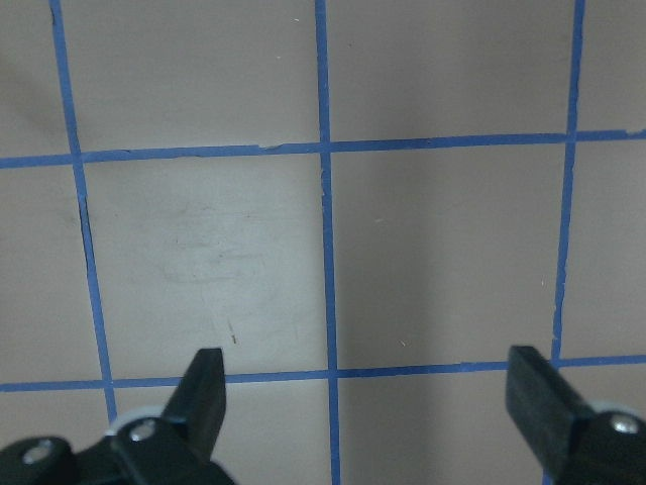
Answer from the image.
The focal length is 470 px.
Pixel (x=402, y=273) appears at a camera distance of 0.482 m.
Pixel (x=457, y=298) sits 0.489 m from the camera.
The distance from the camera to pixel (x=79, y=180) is 0.456 m.
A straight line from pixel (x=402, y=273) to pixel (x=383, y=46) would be 0.219 m long.
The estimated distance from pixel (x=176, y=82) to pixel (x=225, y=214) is 0.131 m.
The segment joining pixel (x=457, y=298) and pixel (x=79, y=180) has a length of 0.394 m.
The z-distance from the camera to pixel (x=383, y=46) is 0.436 m.
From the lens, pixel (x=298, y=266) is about 0.479 m away.
